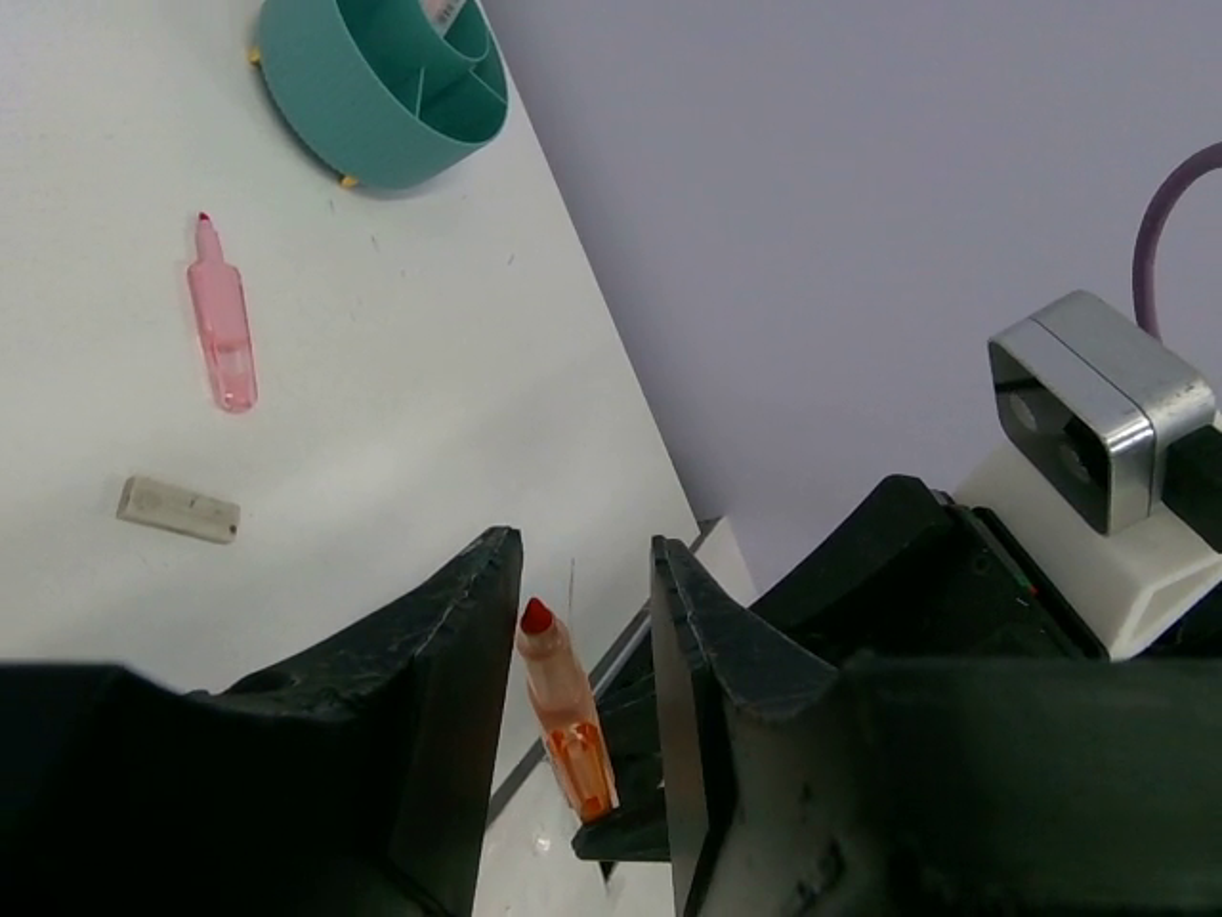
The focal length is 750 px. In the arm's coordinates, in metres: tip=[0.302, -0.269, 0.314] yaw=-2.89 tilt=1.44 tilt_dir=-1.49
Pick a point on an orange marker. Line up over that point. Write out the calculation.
Orange marker: at (558, 682)
Where the gripper would land: (21, 694)
Error right in the image ≈ 0.011 m
Error up in the image ≈ -0.023 m
Image right, in the arm's axes = (cos(yaw), sin(yaw)) = (cos(-2.89), sin(-2.89)) = (-0.969, -0.249)
Image up, in the arm's axes = (-sin(yaw), cos(yaw)) = (0.249, -0.969)
Move = error right · image right + error up · image up = 0.011 · (-0.969, -0.249) + (-0.023) · (0.249, -0.969) = (-0.016, 0.020) m
Target = tip + move = (0.302, -0.269) + (-0.016, 0.020) = (0.286, -0.249) m
Length of the move = √((-0.016)² + 0.020²) = 0.026 m
Lined up already (within 0.02 m)? 0.026 ≥ 0.02, so no
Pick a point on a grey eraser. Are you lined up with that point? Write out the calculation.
Grey eraser: at (155, 505)
Where the gripper would land: (21, 694)
Error right in the image ≈ 0.023 m
Error up in the image ≈ 0.091 m
Image right, in the arm's axes = (cos(yaw), sin(yaw)) = (cos(-2.89), sin(-2.89)) = (-0.969, -0.249)
Image up, in the arm's axes = (-sin(yaw), cos(yaw)) = (0.249, -0.969)
Move = error right · image right + error up · image up = 0.023 · (-0.969, -0.249) + 0.091 · (0.249, -0.969) = (0.000, -0.094) m
Target = tip + move = (0.302, -0.269) + (0.000, -0.094) = (0.302, -0.363) m
Length of the move = √(0.000² + (-0.094)²) = 0.094 m
Lined up (within 0.02 m)? 0.094 ≥ 0.02, so no
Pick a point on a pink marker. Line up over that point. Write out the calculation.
Pink marker: at (214, 281)
Where the gripper would land: (21, 694)
Error right in the image ≈ 0.016 m
Error up in the image ≈ 0.221 m
Image right, in the arm's axes = (cos(yaw), sin(yaw)) = (cos(-2.89), sin(-2.89)) = (-0.969, -0.249)
Image up, in the arm's axes = (-sin(yaw), cos(yaw)) = (0.249, -0.969)
Move = error right · image right + error up · image up = 0.016 · (-0.969, -0.249) + 0.221 · (0.249, -0.969) = (0.040, -0.218) m
Target = tip + move = (0.302, -0.269) + (0.040, -0.218) = (0.342, -0.487) m
Length of the move = √(0.040² + (-0.218)²) = 0.222 m
Lined up already (within 0.02 m)? 0.222 ≥ 0.02, so no
